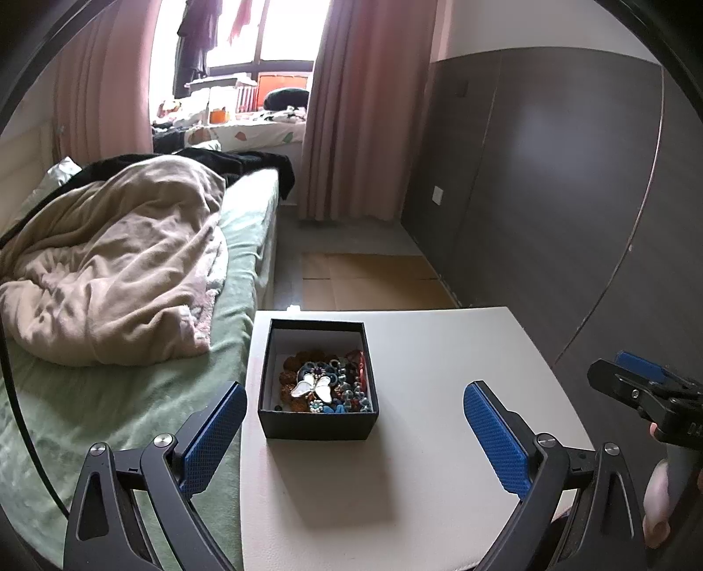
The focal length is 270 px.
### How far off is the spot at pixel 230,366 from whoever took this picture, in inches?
11.9 in

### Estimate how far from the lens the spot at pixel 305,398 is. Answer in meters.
0.247 m

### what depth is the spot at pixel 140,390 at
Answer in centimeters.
23.4 cm

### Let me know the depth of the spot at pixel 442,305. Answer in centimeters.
115.1 cm

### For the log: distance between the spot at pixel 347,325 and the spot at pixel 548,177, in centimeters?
79.8 cm

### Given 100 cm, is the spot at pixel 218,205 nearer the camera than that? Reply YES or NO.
YES

